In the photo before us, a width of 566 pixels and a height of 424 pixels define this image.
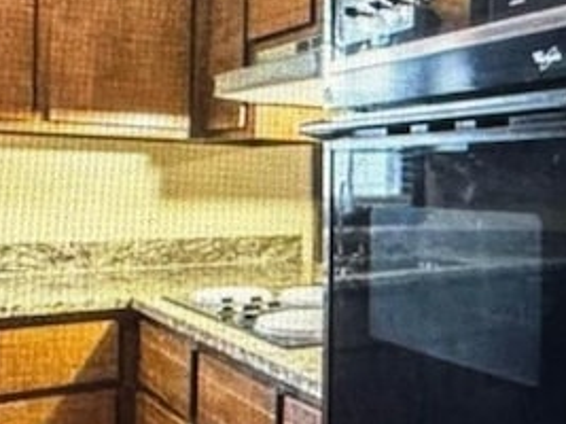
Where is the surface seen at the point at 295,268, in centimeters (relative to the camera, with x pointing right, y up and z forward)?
(5, -22, 309)

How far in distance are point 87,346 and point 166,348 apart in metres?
0.27

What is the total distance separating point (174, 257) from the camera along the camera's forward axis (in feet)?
9.63

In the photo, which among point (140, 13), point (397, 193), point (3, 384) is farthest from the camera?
point (140, 13)

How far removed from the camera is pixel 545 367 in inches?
36.2

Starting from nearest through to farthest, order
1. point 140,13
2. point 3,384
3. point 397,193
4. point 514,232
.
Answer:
1. point 514,232
2. point 397,193
3. point 3,384
4. point 140,13

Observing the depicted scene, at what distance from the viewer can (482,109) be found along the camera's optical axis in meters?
0.96

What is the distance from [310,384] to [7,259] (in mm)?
1571

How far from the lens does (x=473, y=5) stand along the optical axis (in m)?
1.02

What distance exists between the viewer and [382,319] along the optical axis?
47.1 inches

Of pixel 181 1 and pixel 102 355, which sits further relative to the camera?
pixel 181 1

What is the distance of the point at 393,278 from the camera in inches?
46.3

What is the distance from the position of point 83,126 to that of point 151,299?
66 centimetres

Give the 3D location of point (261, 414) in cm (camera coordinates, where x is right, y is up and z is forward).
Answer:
(-4, -41, 161)

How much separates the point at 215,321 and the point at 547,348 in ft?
3.63

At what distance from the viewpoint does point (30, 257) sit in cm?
269

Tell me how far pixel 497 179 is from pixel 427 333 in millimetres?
258

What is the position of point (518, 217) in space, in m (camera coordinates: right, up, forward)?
(0.28, -0.01, 0.95)

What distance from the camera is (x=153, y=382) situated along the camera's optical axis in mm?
2148

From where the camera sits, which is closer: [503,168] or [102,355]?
[503,168]

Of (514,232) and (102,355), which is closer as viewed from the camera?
(514,232)

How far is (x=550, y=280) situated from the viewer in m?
0.91

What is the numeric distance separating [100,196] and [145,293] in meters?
0.59
